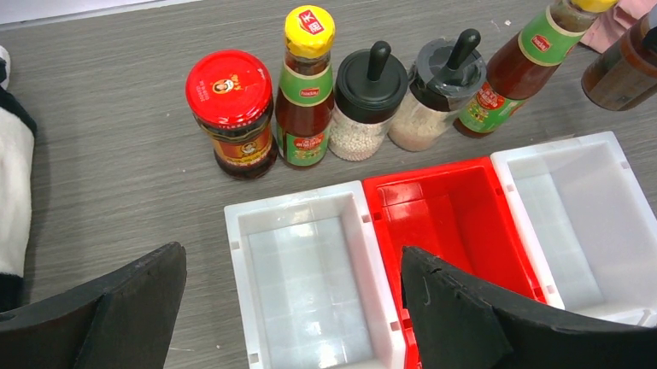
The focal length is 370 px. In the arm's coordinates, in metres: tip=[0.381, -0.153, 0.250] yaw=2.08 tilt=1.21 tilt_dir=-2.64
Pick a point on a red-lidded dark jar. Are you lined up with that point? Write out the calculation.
Red-lidded dark jar: pixel (230, 80)
Going straight down, the gripper lands at: (290, 301)
Gap right in the image: about -0.047 m
Gap up in the image: about 0.150 m
Image right, in the arm's axes = (cos(yaw), sin(yaw)) = (cos(2.08), sin(2.08)) = (-0.487, 0.873)
Image up, in the arm's axes = (-sin(yaw), cos(yaw)) = (-0.873, -0.487)
Move = gap right * image right + gap up * image up = -0.047 * (-0.487, 0.873) + 0.150 * (-0.873, -0.487) = (-0.108, -0.114) m
New position = tip + move = (0.381, -0.153) + (-0.108, -0.114) = (0.273, -0.267) m
Distance to move = sqrt((-0.108)^2 + (-0.114)^2) = 0.157 m
Lined up (within 0.02 m)? 0.157 >= 0.02, so no
